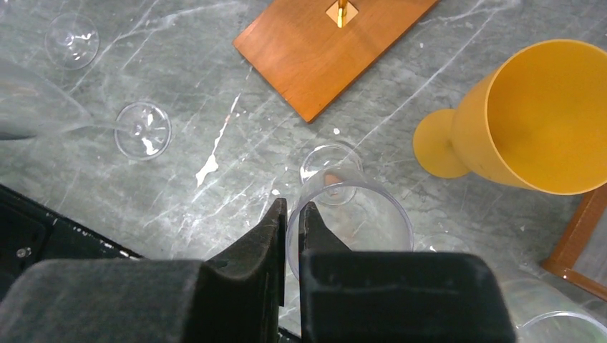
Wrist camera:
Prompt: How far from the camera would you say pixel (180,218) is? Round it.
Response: 14 inches

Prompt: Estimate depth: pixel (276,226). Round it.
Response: 4 inches

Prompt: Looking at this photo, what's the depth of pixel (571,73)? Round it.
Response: 7 inches

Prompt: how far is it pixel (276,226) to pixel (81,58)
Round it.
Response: 16 inches

